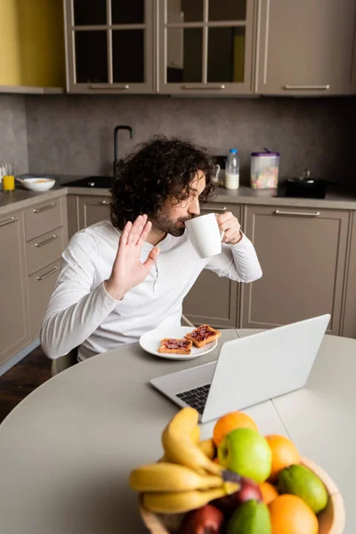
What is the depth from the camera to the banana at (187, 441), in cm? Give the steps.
Edges: (186, 407), (216, 475)
True span across the line of sight ≈ 9.1 cm
Span in the image = √((216 - 186)² + (475 - 407)²) = 74 px
Focal length ≈ 570 px
Distance = focal length · true span / span in the image = 570 · 9.1 / 74 = 70.1 cm
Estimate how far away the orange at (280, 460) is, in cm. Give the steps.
Edges: (272, 434), (272, 481)
True span across the line of sight ≈ 6.4 cm
Span in the image = 481 - 434 = 47 px
Distance = focal length · true span / span in the image = 570 · 6.4 / 47 = 77.6 cm
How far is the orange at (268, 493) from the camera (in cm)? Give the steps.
Edges: (262, 483), (272, 501)
True span across the line of sight ≈ 2.7 cm
Span in the image = √((272 - 262)² + (501 - 483)²) = 21 px
Distance = focal length · true span / span in the image = 570 · 2.7 / 21 = 73.3 cm
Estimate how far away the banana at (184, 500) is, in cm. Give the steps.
Edges: (141, 501), (239, 489)
True span across the line of sight ≈ 11.1 cm
Span in the image = √((239 - 141)² + (501 - 489)²) = 99 px
Distance = focal length · true span / span in the image = 570 · 11.1 / 99 = 63.9 cm
